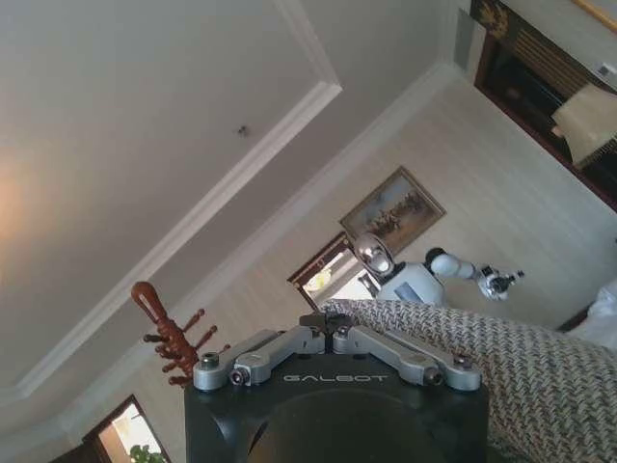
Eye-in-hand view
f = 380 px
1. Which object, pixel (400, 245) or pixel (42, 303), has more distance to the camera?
Pixel (400, 245)
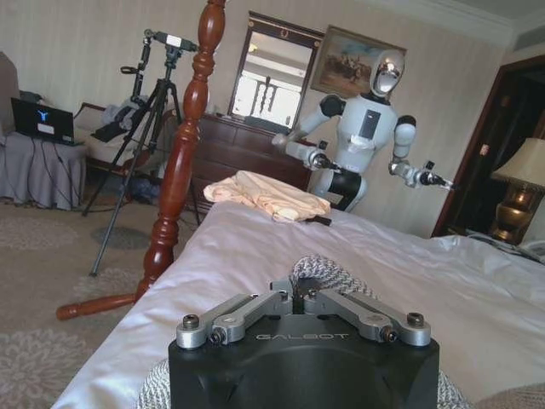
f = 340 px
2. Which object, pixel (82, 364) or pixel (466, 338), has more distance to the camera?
Pixel (82, 364)
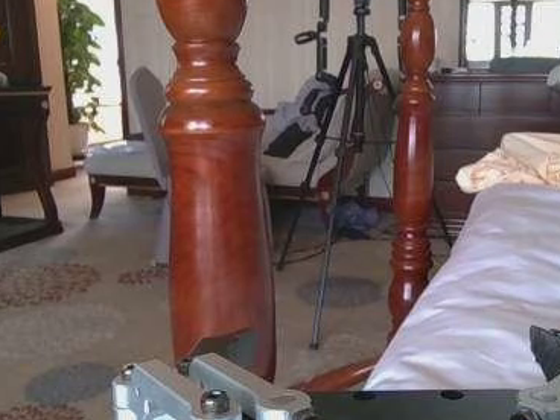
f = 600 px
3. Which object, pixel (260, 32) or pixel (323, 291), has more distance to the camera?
Pixel (260, 32)
